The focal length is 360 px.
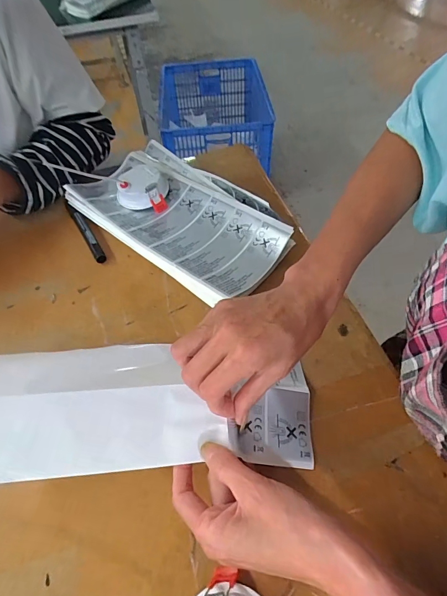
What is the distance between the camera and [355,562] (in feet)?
0.671

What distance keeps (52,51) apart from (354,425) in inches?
24.66

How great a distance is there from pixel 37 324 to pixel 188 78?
2033 mm

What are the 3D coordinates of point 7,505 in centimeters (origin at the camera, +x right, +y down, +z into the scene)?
(-17.7, 17.1, 29.6)

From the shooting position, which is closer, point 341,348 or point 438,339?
point 438,339

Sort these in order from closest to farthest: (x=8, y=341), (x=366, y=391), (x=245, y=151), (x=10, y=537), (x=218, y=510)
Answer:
(x=218, y=510) < (x=10, y=537) < (x=366, y=391) < (x=8, y=341) < (x=245, y=151)

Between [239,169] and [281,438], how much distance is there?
0.429 metres

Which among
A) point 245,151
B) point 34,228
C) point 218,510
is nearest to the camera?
point 218,510

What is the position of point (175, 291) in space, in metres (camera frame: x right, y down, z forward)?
(-0.058, -0.008, 0.429)

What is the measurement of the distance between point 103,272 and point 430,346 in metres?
0.374

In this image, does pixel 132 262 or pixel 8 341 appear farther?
pixel 132 262

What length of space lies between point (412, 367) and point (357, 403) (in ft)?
0.369

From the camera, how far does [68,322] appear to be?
0.419 meters

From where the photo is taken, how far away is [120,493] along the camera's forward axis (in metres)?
0.298

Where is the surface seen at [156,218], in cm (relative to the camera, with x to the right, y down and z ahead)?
(-8.9, -10.7, 48.4)

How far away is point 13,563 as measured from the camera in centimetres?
27.5

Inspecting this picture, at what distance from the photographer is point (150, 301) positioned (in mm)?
427

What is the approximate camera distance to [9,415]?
0.292 m

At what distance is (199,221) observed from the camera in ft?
1.557

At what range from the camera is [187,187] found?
50.0cm

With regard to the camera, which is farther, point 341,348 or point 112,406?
point 341,348

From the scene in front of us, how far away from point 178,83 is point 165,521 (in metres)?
2.257

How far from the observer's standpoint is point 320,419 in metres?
0.329
